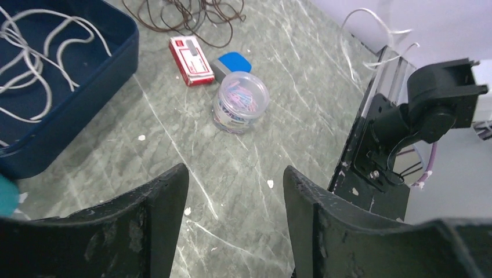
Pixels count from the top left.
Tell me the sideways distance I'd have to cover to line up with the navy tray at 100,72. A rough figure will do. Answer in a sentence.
The side offset from the fingertips to the navy tray at 100,72 works out to 0.13 m to the left.
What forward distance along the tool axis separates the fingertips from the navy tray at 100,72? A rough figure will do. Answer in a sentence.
The forward distance from the fingertips along the gripper's pointing direction to the navy tray at 100,72 is 0.11 m.
